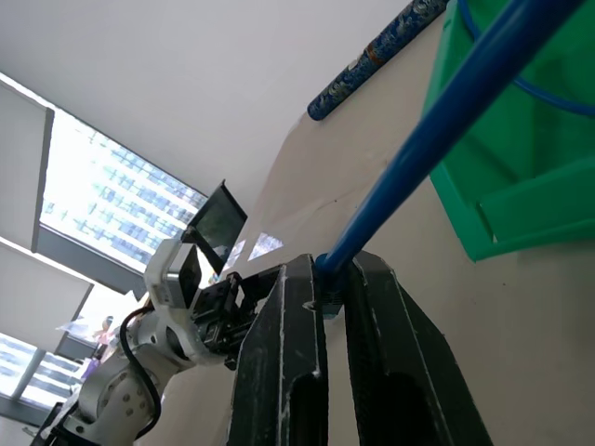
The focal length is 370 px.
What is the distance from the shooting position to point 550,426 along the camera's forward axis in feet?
0.44

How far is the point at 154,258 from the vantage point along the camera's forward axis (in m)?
0.29

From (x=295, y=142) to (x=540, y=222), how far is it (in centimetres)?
63.3

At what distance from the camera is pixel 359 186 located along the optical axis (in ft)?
1.27

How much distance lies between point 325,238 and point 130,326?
205mm

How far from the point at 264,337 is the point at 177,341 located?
0.27 m

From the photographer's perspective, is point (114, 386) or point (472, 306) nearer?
point (472, 306)

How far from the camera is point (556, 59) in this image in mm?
228

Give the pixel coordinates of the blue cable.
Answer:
(438, 120)

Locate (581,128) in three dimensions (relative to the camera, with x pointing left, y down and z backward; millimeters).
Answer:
(-148, -49, -187)

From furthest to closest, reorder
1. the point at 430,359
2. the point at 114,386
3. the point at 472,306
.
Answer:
the point at 114,386 → the point at 472,306 → the point at 430,359

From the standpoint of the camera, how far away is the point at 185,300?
0.29 meters

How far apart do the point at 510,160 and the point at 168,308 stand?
0.828 feet

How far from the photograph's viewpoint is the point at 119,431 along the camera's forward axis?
0.29 meters

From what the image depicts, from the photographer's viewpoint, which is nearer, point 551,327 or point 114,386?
point 551,327

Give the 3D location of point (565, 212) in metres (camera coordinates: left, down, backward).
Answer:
(-0.107, -0.004, -0.143)

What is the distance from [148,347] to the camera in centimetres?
31.7

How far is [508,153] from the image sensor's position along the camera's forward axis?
0.18 metres
